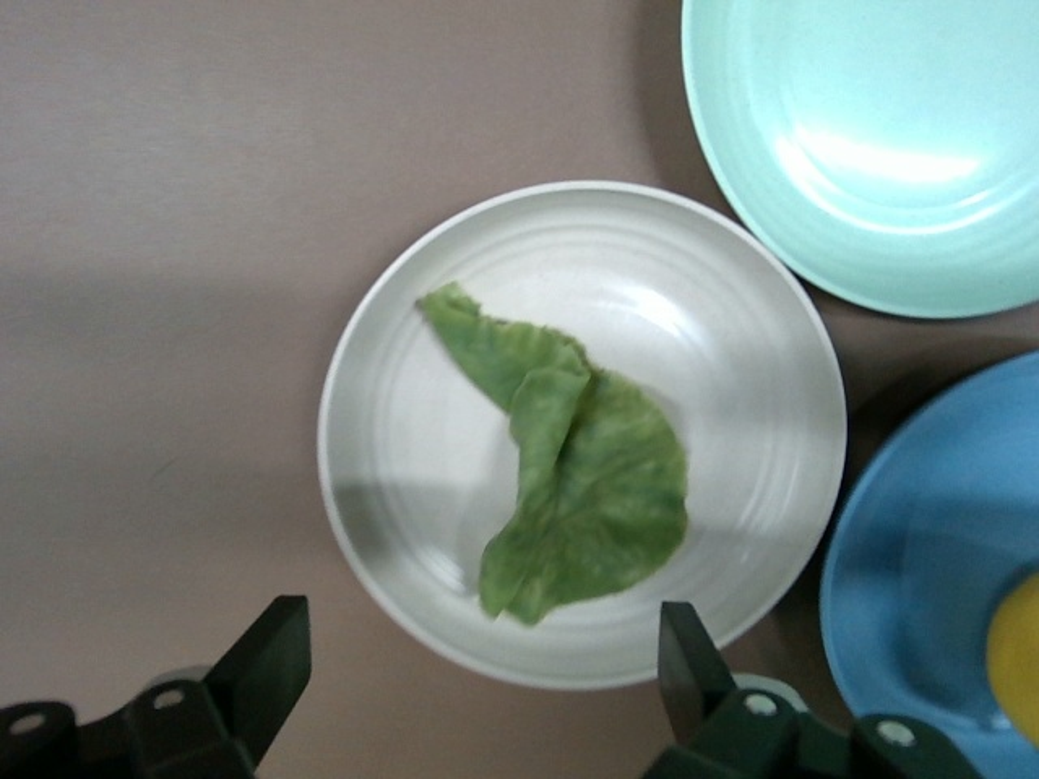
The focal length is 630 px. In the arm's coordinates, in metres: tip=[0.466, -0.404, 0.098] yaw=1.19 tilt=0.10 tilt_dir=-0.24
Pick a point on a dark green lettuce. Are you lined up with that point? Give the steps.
Dark green lettuce: pixel (573, 487)
Spot straight below the gripper: (496, 501)
Offset right in the picture ≈ 0.030 m
Offset up in the picture ≈ 0.010 m
Picture right, in the arm's axes = (cos(yaw), sin(yaw)) = (cos(1.19), sin(1.19)) = (0.372, 0.928)
Picture up, in the arm's axes = (-sin(yaw), cos(yaw)) = (-0.928, 0.372)
Move = offset right × picture right + offset up × picture up = 0.030 × (0.372, 0.928) + 0.010 × (-0.928, 0.372) = (0.002, 0.032) m
Target = tip + move = (0.466, -0.404) + (0.002, 0.032) = (0.468, -0.372) m
Distance to move = √(0.002² + 0.032²) = 0.032 m
Lined up (within 0.02 m)? 0.032 ≥ 0.02, so no
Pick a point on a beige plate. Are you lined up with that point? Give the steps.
Beige plate: pixel (382, 487)
Spot straight below the gripper: (496, 501)
Offset right in the picture ≈ -0.046 m
Offset up in the picture ≈ 0.010 m
Picture right, in the arm's axes = (cos(yaw), sin(yaw)) = (cos(1.19), sin(1.19)) = (0.372, 0.928)
Picture up, in the arm's axes = (-sin(yaw), cos(yaw)) = (-0.928, 0.372)
Move = offset right × picture right + offset up × picture up = -0.046 × (0.372, 0.928) + 0.010 × (-0.928, 0.372) = (-0.026, -0.039) m
Target = tip + move = (0.466, -0.404) + (-0.026, -0.039) = (0.440, -0.443) m
Distance to move = √((-0.026)² + (-0.039)²) = 0.047 m
Lined up (within 0.02 m)? 0.047 ≥ 0.02, so no
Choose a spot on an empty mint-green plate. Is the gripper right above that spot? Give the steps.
Empty mint-green plate: pixel (875, 145)
Spot straight below the gripper: (496, 501)
Offset right in the picture ≈ 0.144 m
Offset up in the picture ≈ 0.137 m
Picture right, in the arm's axes = (cos(yaw), sin(yaw)) = (cos(1.19), sin(1.19)) = (0.372, 0.928)
Picture up, in the arm's axes = (-sin(yaw), cos(yaw)) = (-0.928, 0.372)
Move = offset right × picture right + offset up × picture up = 0.144 × (0.372, 0.928) + 0.137 × (-0.928, 0.372) = (-0.074, 0.185) m
Target = tip + move = (0.466, -0.404) + (-0.074, 0.185) = (0.392, -0.219) m
Distance to move = √((-0.074)² + 0.185²) = 0.199 m
Lined up (within 0.02 m)? 0.199 ≥ 0.02, so no
